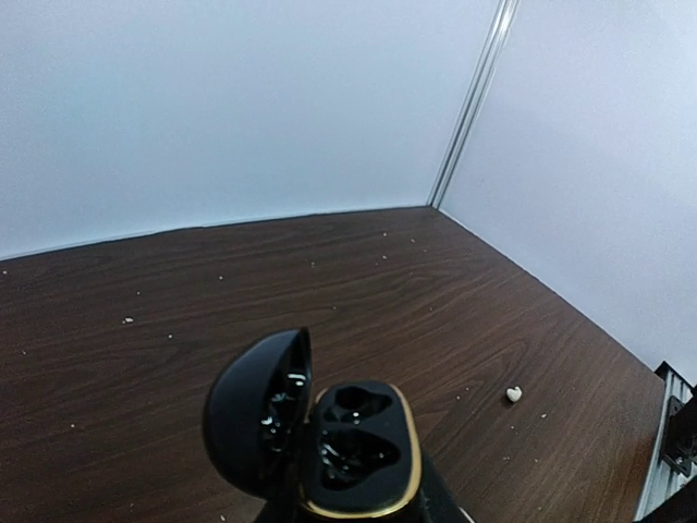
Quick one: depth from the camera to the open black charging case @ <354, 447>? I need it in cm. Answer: About 7.2cm.
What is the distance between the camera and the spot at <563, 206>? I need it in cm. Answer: About 71.9cm.
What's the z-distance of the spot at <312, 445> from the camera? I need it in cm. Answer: About 7.1cm.
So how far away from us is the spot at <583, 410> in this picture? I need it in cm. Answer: About 42.4cm.
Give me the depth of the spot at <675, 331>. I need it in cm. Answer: About 55.7cm.
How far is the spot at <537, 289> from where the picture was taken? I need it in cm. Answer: About 69.8cm.
